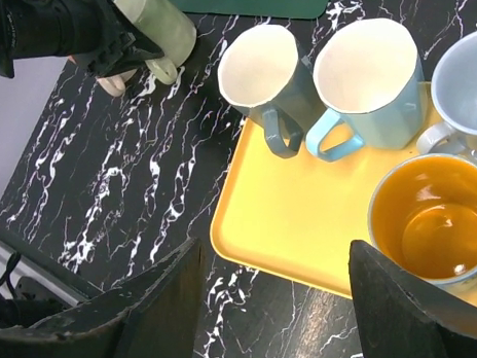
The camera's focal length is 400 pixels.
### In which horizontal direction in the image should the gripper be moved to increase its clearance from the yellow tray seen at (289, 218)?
left

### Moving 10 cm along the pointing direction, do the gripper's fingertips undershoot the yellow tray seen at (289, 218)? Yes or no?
yes

